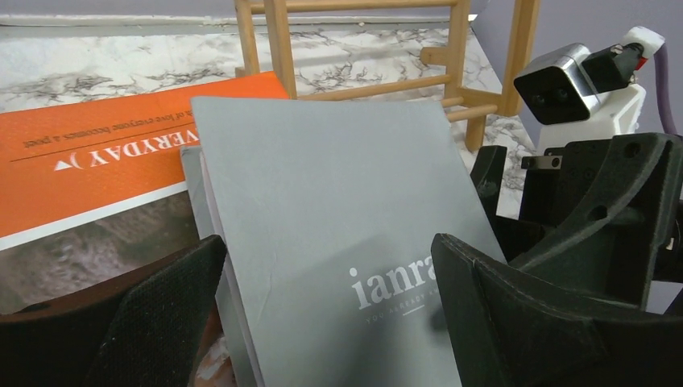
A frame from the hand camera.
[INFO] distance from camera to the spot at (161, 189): 16.9 centimetres
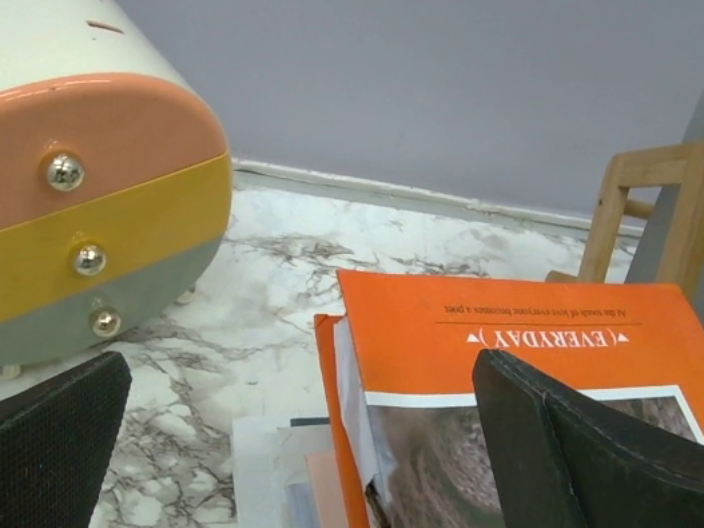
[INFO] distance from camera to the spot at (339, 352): 21.4 centimetres
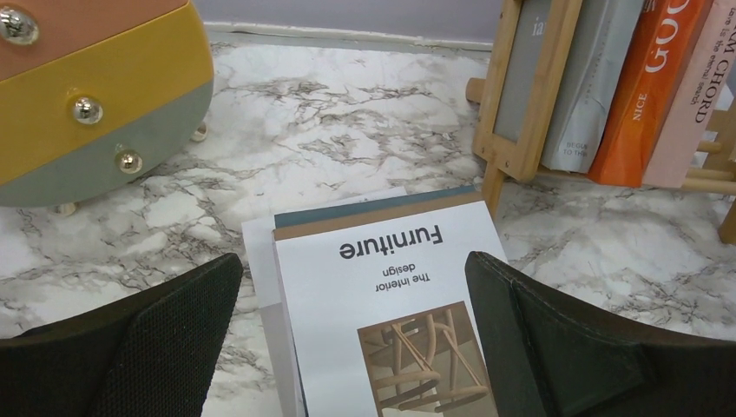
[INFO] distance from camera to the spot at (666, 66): 29.2 centimetres
